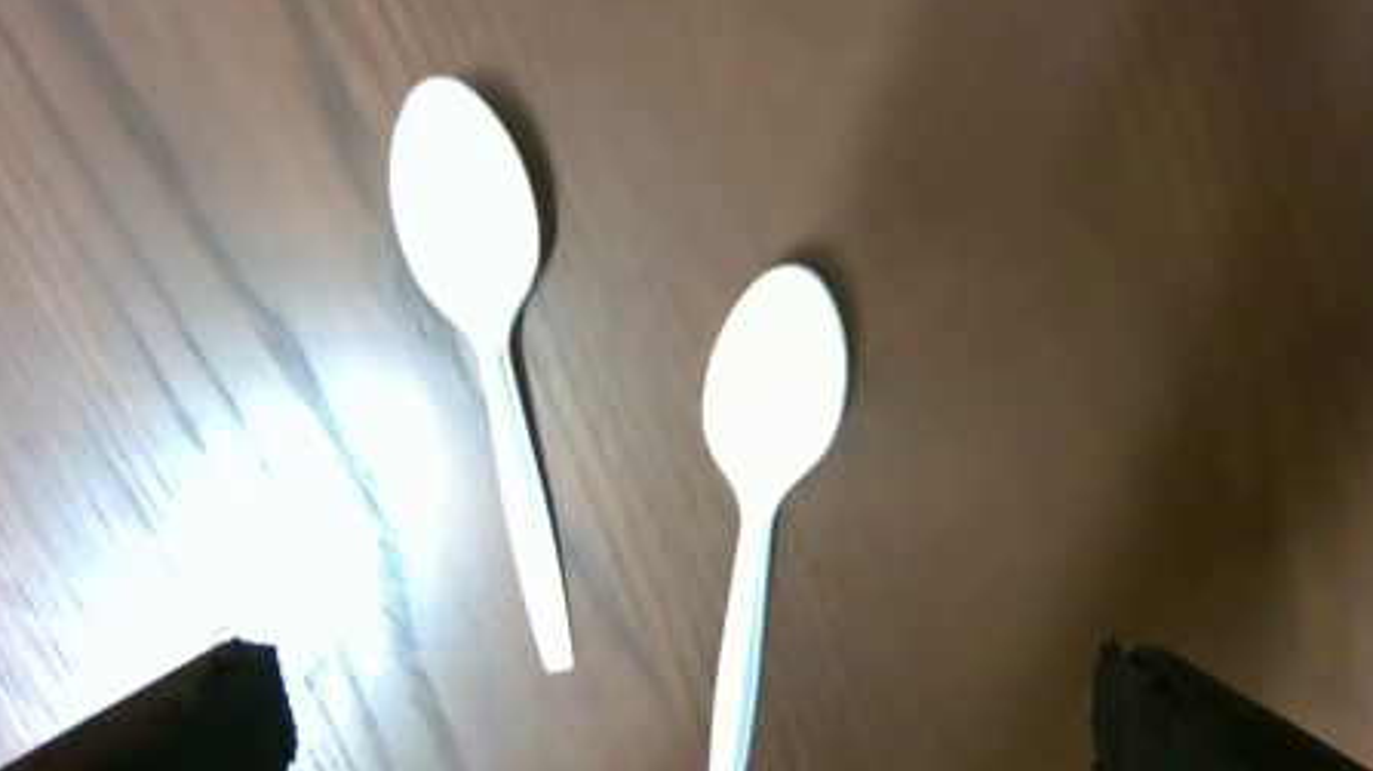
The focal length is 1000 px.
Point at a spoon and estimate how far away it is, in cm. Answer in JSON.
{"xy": [465, 204], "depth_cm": 26.9}
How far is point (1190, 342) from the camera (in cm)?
28.4
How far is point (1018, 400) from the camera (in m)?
0.28
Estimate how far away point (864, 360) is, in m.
0.28
